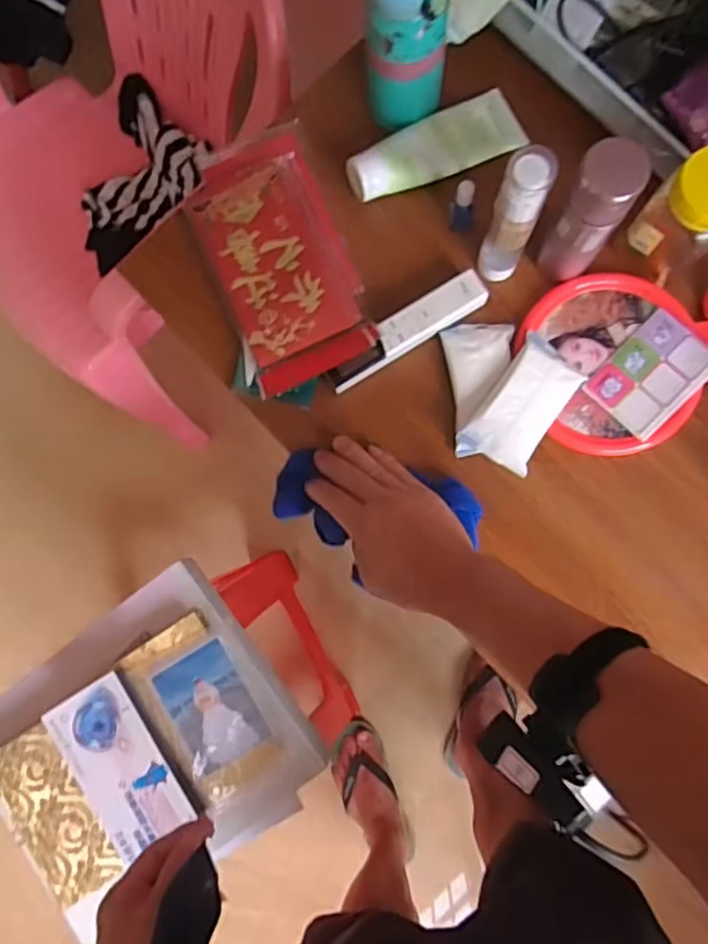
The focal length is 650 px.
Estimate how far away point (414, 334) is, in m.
0.54
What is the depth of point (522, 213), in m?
0.48
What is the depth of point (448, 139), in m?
0.55
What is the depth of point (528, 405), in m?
0.52
